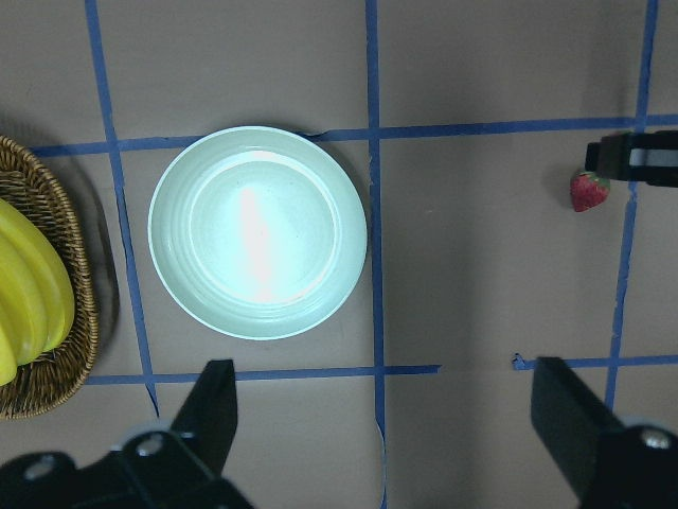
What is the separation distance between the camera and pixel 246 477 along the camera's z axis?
1.798 ft

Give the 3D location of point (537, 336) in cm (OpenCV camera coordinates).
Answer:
(19.2, 8.5, 50.1)

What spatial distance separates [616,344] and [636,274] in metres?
0.075

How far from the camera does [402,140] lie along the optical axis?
448 mm

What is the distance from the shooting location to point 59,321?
454 mm

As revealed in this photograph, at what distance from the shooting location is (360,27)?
423mm

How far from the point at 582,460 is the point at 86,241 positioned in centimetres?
47.6

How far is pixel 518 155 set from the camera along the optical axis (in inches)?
17.77

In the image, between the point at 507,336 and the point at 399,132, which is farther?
the point at 507,336

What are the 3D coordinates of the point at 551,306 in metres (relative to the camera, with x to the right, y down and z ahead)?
(0.203, 0.054, 0.493)

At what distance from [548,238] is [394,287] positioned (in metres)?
0.154

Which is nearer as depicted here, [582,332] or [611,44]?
[611,44]

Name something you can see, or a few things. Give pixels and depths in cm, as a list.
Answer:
- plate (259, 231): 46.4 cm

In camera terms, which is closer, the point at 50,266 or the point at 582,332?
the point at 50,266

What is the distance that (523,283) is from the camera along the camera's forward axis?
0.486 meters

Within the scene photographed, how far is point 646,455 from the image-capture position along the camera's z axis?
0.093m

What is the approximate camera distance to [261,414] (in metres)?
0.525

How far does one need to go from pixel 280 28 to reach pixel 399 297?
0.880 feet
